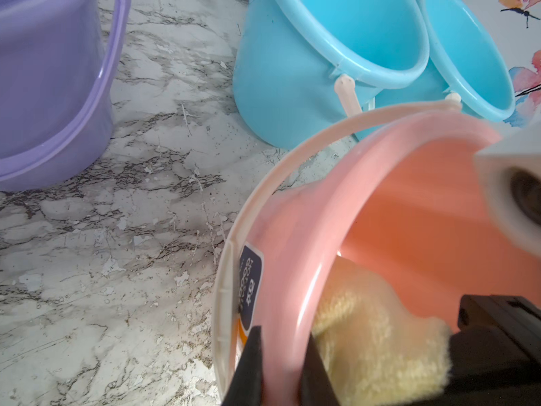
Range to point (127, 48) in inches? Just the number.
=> 12.1
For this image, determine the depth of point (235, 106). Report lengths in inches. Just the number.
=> 13.8
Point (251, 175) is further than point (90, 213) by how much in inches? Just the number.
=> 3.6
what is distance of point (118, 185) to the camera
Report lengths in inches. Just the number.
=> 10.1
